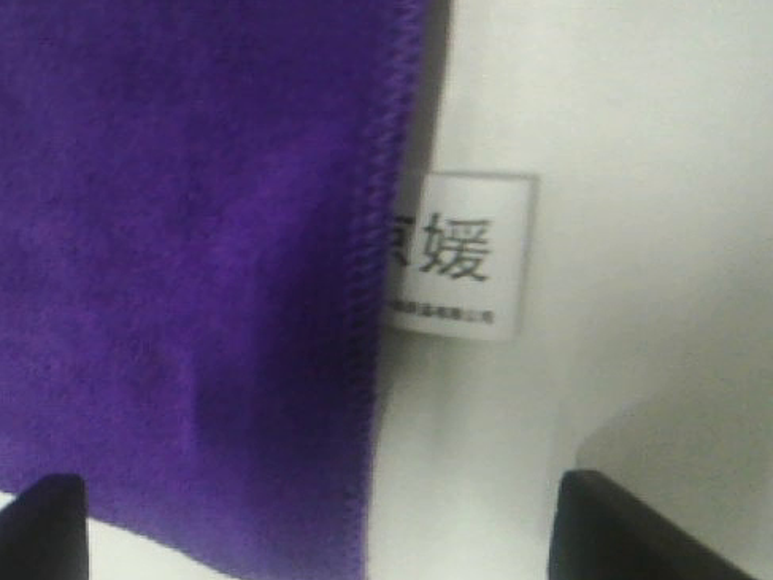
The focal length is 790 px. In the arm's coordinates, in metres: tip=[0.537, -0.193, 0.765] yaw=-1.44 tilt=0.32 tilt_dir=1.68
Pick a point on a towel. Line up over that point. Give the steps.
Towel: at (103, 189)
Going straight down, the gripper lands at: (338, 493)
Offset right in the picture: about -0.041 m
Offset up in the picture: about 0.047 m
Picture right, in the arm's axes = (cos(yaw), sin(yaw)) = (cos(-1.44), sin(-1.44)) = (0.130, -0.991)
Picture up, in the arm's axes = (-sin(yaw), cos(yaw)) = (0.991, 0.130)
Move = offset right * picture right + offset up * picture up = -0.041 * (0.130, -0.991) + 0.047 * (0.991, 0.130) = (0.041, 0.047) m
New position = tip + move = (0.537, -0.193) + (0.041, 0.047) = (0.578, -0.146) m
Length of the move = sqrt(0.041^2 + 0.047^2) = 0.062 m
Lined up before the move (within 0.02 m)? 0.062 >= 0.02, so no
